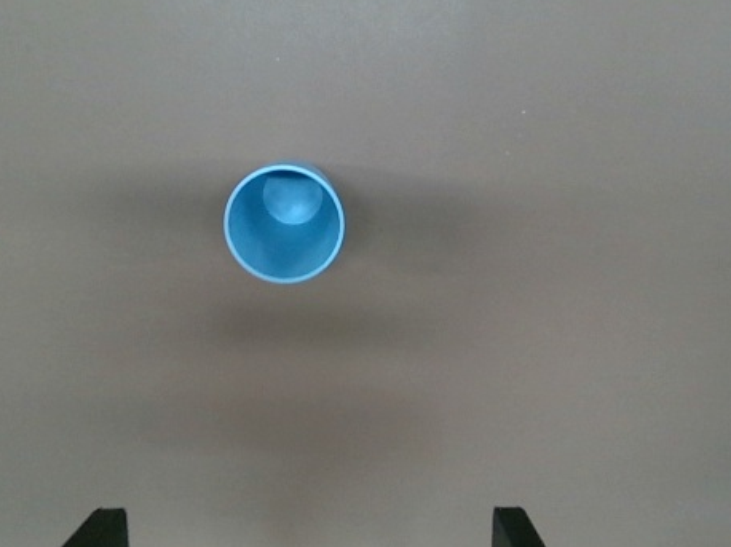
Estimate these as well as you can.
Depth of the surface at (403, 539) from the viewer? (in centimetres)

63.1 centimetres

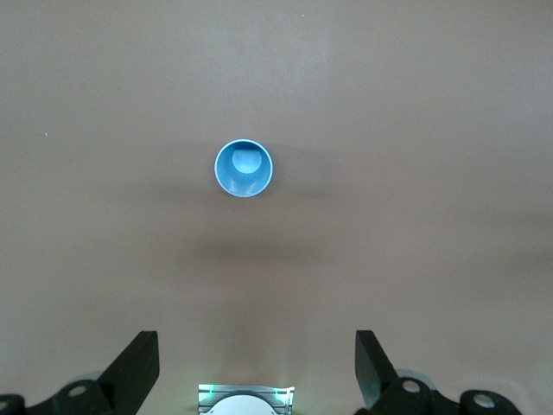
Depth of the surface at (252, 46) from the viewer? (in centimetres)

50.2 centimetres

